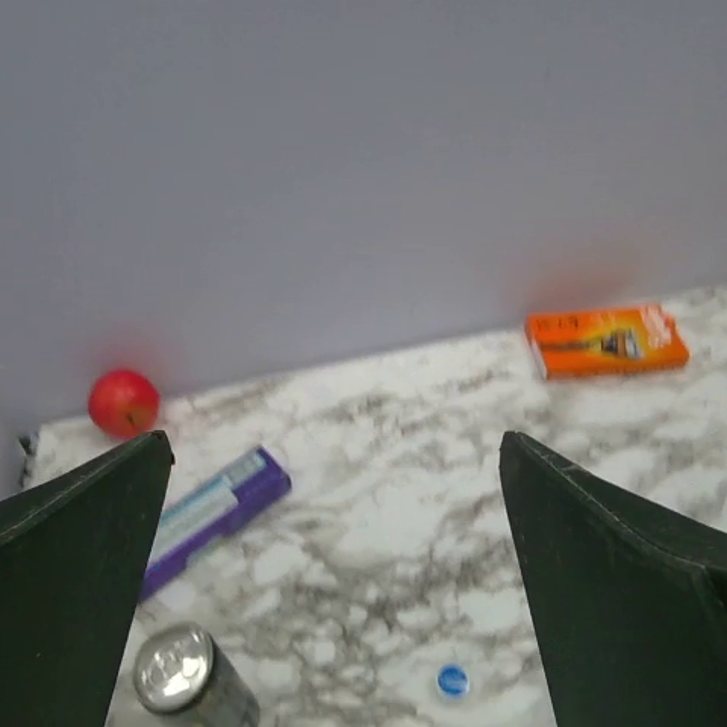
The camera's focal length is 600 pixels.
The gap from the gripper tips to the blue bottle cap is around 17.0 inches.
